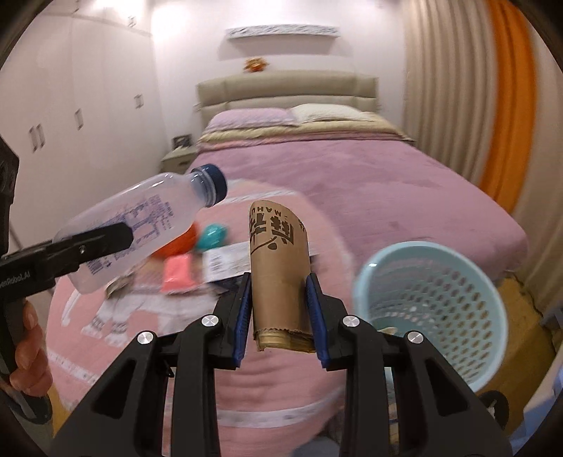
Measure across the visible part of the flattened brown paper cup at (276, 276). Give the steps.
Actual size ~ 2.9 cm
Edges: (251, 278), (307, 275)
Size in pixels = sqrt((307 - 251)**2 + (278 - 275)**2) = 56 px
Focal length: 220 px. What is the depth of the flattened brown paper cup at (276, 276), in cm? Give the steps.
Distance = focal length * actual size / size in pixels = 220 * 2.9 / 56 = 11.4 cm
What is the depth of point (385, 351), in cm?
6.1
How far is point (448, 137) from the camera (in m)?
1.425
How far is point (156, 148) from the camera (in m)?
1.849
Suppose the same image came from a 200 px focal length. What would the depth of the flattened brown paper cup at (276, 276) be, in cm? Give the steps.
Distance = focal length * actual size / size in pixels = 200 * 2.9 / 56 = 10.4 cm
